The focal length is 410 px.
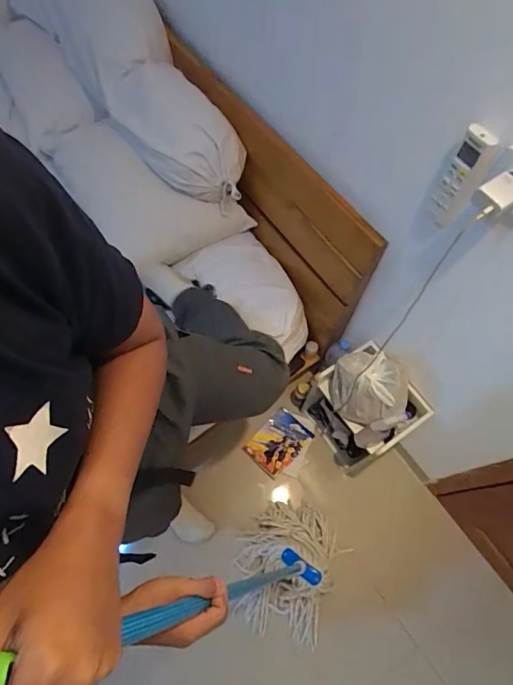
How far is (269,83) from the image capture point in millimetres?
799

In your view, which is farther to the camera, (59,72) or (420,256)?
(59,72)

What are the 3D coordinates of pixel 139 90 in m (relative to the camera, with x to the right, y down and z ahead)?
(-0.327, -0.704, 1.153)

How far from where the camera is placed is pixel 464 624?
1180 millimetres

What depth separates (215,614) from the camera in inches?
19.27

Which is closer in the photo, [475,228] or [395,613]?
[475,228]

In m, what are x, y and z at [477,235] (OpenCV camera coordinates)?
(0.370, -0.179, 0.688)

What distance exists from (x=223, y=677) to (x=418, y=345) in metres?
1.065

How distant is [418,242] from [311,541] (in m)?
0.964

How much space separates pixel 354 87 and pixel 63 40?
4.152 ft

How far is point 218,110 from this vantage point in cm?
111.5

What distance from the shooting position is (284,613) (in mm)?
1257

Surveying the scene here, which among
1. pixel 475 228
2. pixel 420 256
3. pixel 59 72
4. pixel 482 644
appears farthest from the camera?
pixel 59 72

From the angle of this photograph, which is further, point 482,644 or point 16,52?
point 16,52

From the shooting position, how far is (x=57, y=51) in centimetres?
131.9

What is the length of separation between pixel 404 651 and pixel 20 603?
1.304m

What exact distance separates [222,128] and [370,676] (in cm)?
154.8

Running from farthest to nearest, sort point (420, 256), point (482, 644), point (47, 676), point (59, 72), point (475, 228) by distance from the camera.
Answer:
1. point (59, 72)
2. point (482, 644)
3. point (420, 256)
4. point (475, 228)
5. point (47, 676)

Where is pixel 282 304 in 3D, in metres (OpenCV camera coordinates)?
(0.074, -0.109, 1.173)

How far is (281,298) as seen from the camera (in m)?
1.180

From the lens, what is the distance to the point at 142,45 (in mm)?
1122

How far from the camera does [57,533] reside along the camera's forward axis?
29.5 cm

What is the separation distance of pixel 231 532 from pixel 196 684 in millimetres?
396
